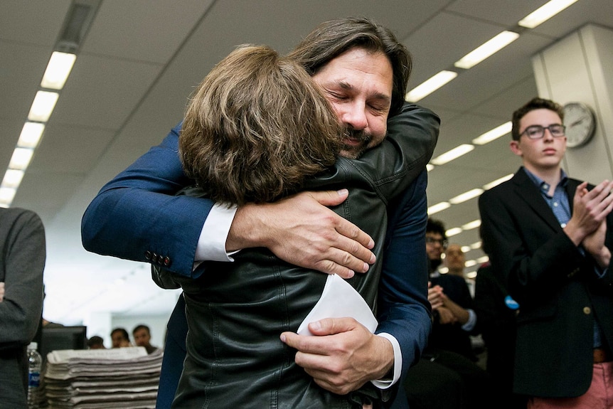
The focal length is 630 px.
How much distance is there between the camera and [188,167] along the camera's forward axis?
3.37 feet

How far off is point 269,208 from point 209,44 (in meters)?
4.12

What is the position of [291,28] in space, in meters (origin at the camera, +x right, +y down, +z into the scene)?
(-0.11, -1.31, 4.67)

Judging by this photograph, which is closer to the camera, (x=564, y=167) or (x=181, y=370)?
(x=181, y=370)

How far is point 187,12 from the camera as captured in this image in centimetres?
440

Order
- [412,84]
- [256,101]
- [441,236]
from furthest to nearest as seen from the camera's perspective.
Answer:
[412,84]
[441,236]
[256,101]

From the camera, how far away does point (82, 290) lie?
1667 cm

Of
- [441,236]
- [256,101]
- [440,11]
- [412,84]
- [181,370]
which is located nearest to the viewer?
[256,101]

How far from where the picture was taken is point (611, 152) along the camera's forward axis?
4.52 m

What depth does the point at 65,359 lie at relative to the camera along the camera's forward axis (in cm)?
180

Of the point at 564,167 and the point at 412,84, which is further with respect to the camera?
the point at 412,84

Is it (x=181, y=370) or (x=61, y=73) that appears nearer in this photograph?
(x=181, y=370)

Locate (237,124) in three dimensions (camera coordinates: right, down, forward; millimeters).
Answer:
(-104, -120, 945)

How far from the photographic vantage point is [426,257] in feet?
4.33

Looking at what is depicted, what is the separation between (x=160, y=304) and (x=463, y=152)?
51.8 feet

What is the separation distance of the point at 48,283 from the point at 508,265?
15457mm

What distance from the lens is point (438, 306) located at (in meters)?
2.85

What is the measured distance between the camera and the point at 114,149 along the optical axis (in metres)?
7.02

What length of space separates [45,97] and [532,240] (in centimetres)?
482

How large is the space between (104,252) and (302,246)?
1.13 feet

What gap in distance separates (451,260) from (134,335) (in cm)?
525

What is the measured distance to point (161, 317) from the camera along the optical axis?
2558 centimetres

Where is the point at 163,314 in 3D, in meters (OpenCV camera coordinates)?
(-5.55, 4.26, 24.53)
